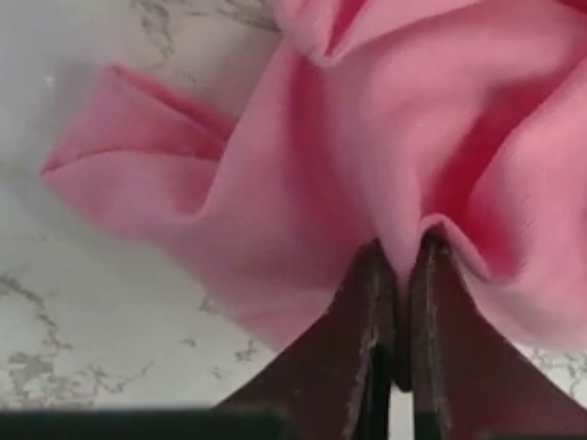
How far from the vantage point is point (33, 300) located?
17.1 cm

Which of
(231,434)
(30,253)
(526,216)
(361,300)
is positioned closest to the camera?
(231,434)

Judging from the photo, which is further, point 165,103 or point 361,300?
point 165,103

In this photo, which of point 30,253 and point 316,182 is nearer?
point 316,182

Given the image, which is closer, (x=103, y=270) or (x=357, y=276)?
(x=357, y=276)

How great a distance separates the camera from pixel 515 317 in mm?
151

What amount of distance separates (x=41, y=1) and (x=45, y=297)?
0.190 feet

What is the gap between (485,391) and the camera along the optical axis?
0.08 m

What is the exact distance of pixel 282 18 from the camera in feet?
0.40

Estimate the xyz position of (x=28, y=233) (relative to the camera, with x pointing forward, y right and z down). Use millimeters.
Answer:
(165, -49, 2)

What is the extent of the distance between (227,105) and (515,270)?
0.06 metres

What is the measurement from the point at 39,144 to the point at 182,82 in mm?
28

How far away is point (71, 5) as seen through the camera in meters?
0.15

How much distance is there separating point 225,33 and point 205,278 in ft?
0.15

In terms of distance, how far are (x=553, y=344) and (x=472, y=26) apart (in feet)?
0.21

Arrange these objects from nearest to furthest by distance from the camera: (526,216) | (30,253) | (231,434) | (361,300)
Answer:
(231,434), (361,300), (526,216), (30,253)

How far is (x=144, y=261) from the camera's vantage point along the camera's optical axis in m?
0.17

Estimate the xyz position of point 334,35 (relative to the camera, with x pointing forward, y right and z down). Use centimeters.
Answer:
(12.3, 0.6, -2.7)

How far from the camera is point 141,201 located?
0.15 m

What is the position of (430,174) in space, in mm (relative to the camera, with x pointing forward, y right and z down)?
(141, 23, -8)

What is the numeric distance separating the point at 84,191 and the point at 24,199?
1.7cm

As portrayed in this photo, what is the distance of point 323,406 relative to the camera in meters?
0.08

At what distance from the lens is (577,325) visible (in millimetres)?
151
